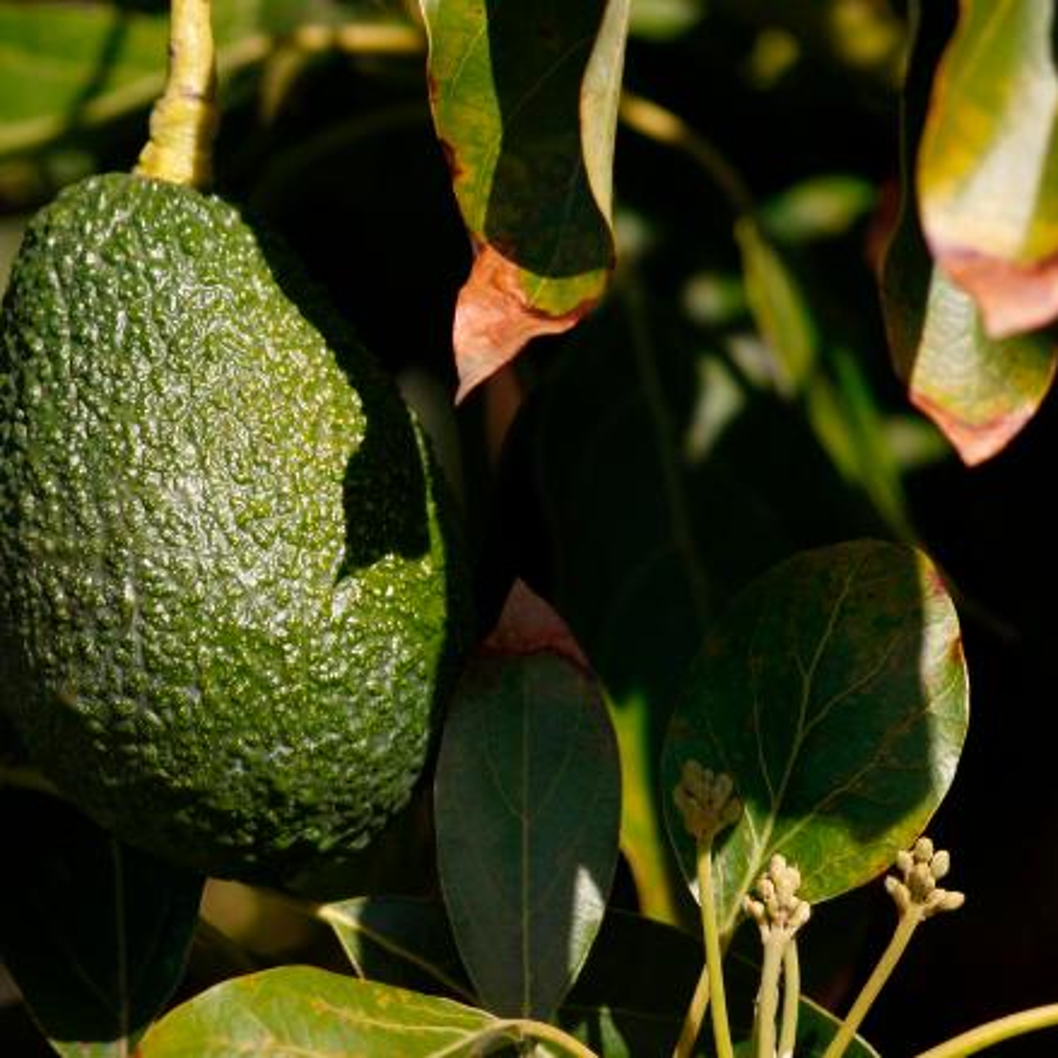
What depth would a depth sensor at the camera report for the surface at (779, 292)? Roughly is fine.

0.58 m

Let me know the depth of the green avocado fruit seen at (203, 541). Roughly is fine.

0.45 m

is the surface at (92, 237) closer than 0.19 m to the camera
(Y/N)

N

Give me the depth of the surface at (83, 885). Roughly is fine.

0.50 m

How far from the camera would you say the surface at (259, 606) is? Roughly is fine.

0.46 m

